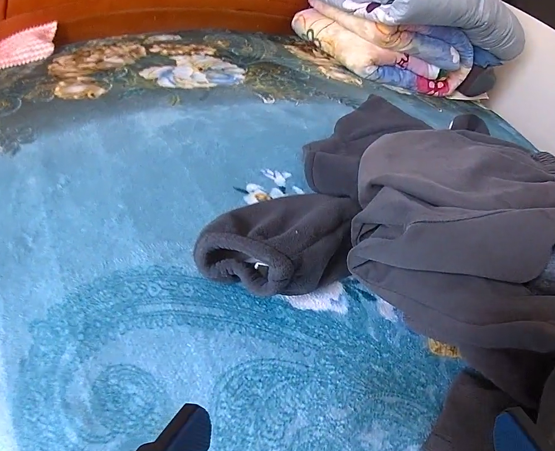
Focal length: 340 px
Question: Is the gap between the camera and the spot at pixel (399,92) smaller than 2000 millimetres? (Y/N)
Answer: Y.

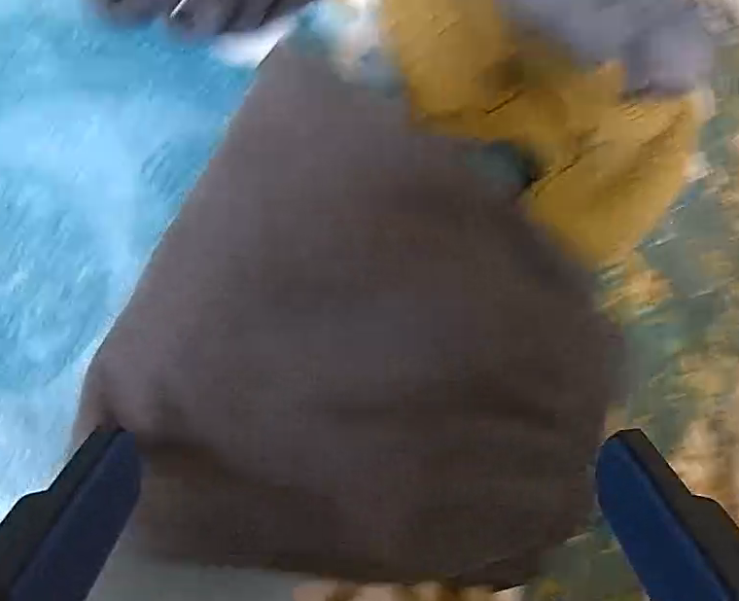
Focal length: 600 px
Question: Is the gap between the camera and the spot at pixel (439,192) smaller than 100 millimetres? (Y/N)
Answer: N.

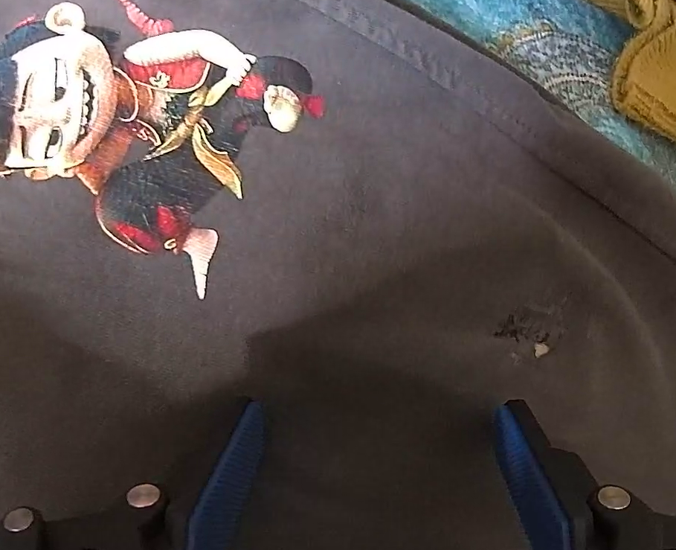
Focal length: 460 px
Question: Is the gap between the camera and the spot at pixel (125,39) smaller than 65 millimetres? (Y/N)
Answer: N.

